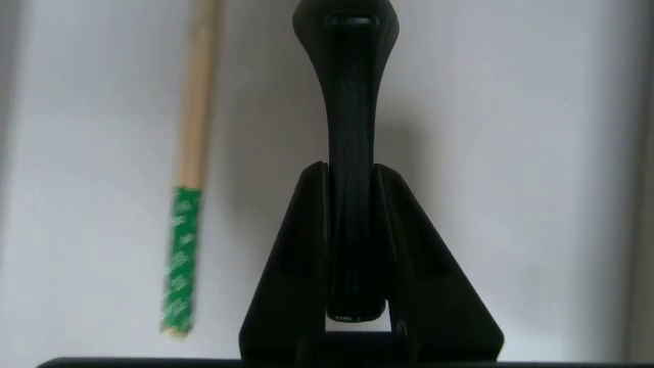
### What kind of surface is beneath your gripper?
A plain, pale greyish-white surface

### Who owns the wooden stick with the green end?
I can't tell from the photo who owns it.

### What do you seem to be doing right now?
I seem to be picking up or moving a shiny, dark object held between my gripper's fingers.

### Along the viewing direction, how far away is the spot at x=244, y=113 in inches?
Roughly 7.1 inches.

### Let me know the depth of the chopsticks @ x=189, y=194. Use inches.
Roughly 7.0 inches.

